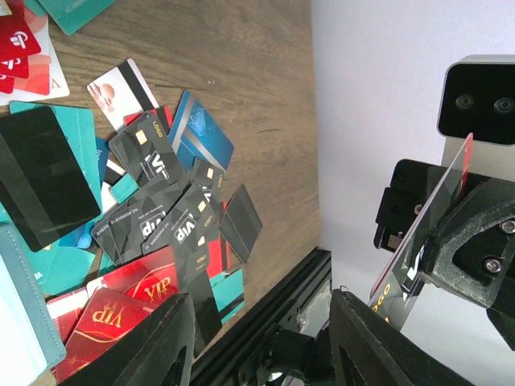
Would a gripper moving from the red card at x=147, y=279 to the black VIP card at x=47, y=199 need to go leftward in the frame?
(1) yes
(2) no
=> 1
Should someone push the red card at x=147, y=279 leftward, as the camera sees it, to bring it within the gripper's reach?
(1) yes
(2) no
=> 2
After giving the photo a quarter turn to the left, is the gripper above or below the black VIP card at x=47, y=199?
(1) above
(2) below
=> 1
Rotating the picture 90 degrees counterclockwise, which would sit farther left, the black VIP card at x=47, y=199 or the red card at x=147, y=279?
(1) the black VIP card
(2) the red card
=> 1
